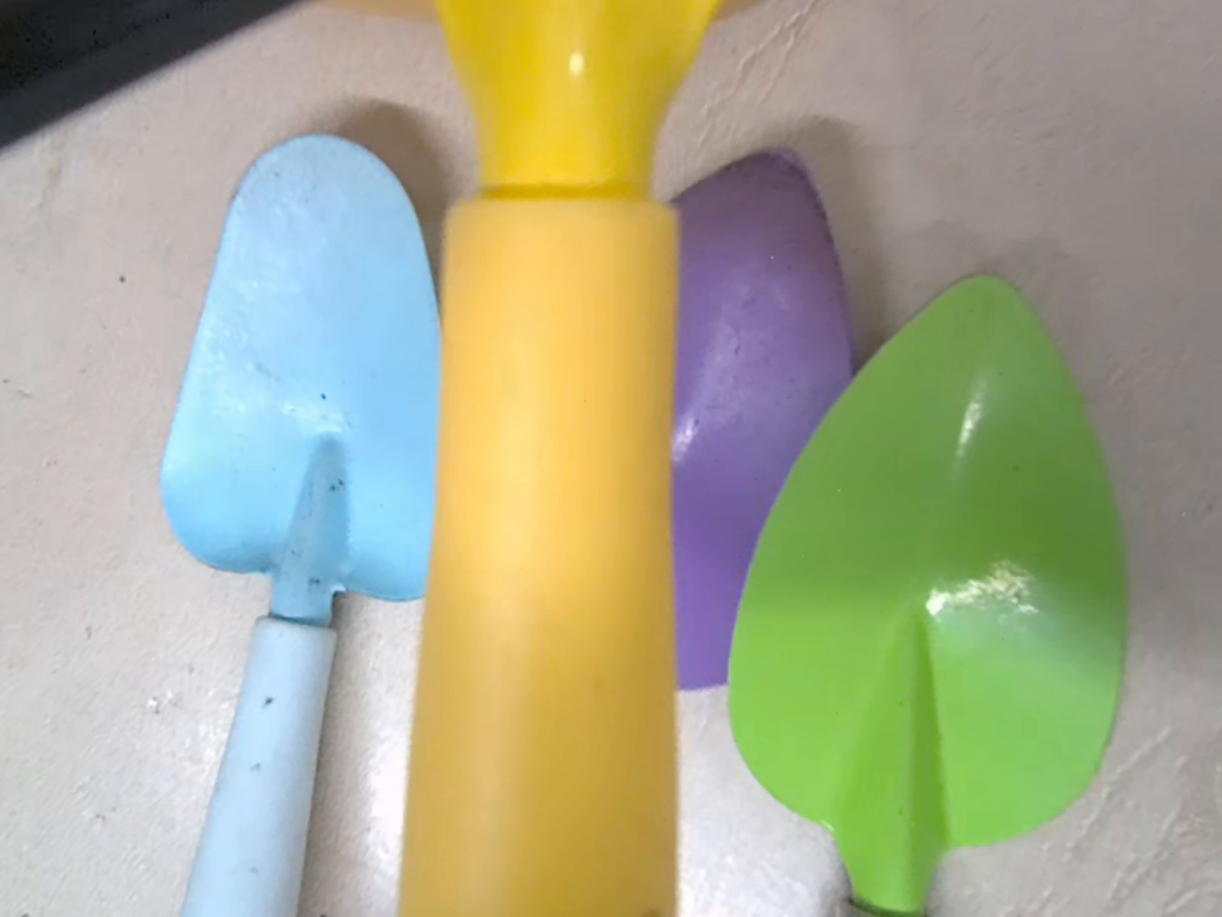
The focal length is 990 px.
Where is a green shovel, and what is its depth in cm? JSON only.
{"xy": [932, 596], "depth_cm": 19.7}
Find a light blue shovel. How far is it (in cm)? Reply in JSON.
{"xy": [305, 413], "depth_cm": 22.7}
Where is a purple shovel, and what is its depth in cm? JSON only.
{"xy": [766, 357], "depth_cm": 19.9}
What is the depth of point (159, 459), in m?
0.24
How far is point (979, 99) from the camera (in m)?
0.20
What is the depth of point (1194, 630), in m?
0.19
